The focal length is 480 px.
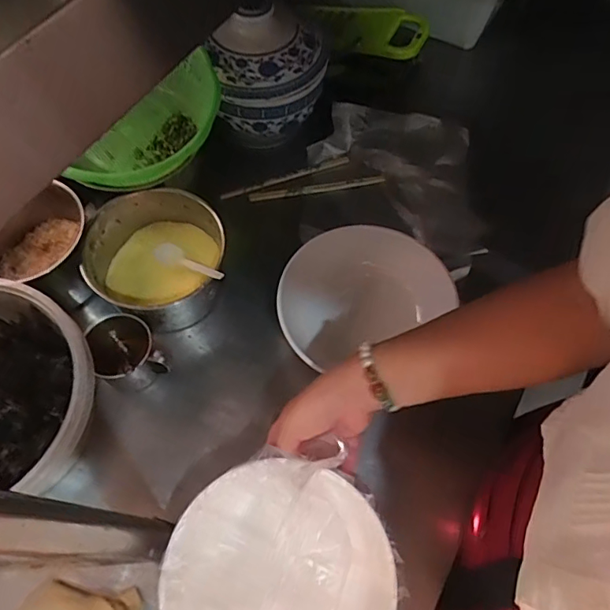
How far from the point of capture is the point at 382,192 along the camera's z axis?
0.680 metres

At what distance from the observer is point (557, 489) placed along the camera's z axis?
10.24 inches

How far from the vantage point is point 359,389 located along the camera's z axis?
1.343 feet

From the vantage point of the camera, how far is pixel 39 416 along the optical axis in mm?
463

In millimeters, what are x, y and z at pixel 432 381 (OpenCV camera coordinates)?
(103, 61, 389)

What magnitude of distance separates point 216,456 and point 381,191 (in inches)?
16.35

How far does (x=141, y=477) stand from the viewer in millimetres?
510

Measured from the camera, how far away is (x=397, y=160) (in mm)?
690

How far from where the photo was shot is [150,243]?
599 millimetres

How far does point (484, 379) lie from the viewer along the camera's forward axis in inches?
14.64

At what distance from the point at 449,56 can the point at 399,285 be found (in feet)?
1.766

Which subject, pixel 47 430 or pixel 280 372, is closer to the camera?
pixel 47 430

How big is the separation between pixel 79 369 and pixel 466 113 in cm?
93.9

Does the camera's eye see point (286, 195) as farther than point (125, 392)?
Yes

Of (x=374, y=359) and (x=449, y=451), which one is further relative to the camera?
(x=449, y=451)

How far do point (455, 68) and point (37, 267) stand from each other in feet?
2.561

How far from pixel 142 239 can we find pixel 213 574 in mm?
385

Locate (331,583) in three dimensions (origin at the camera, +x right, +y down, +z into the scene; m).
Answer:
(0.021, 0.222, 0.383)

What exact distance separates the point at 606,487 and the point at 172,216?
525 millimetres

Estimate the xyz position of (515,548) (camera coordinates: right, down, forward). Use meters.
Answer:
(0.158, 0.183, 0.362)

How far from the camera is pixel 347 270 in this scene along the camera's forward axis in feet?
1.891

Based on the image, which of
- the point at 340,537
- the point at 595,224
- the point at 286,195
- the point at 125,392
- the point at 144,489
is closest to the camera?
the point at 595,224

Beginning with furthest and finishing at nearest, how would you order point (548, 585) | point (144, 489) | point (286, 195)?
point (286, 195) → point (144, 489) → point (548, 585)
